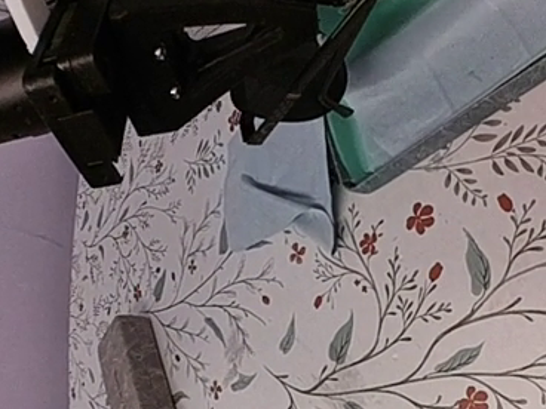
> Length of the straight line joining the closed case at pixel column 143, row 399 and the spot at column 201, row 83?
Around 29.2 centimetres, point to point.
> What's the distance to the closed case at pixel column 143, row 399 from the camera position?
Close to 39.2 centimetres.
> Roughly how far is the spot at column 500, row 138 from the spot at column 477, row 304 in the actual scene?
Close to 7.9 centimetres.
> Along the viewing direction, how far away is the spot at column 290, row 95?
It's about 22.2 centimetres away.
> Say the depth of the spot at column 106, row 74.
It's 16.6 centimetres away.
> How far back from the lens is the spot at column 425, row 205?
About 25.0 centimetres from the camera.
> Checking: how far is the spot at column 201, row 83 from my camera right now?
Looks like 20.8 centimetres.
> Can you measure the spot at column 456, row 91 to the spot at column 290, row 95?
I get 8.7 centimetres.
